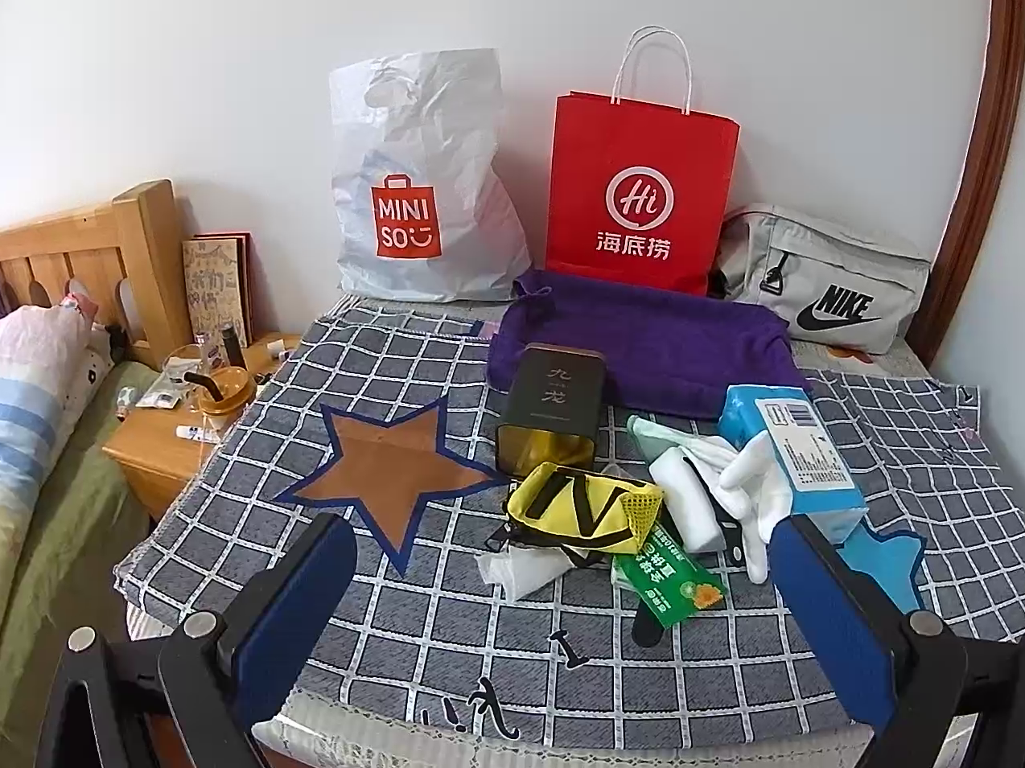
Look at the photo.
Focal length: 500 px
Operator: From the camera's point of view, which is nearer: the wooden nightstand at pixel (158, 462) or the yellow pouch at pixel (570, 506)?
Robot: The yellow pouch.
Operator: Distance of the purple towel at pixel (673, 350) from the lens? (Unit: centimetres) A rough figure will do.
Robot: It's 60 cm away.
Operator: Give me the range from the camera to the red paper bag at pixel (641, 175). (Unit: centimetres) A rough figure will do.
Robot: The depth is 57 cm.
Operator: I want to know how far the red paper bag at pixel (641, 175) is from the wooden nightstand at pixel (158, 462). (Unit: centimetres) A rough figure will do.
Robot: It's about 80 cm.
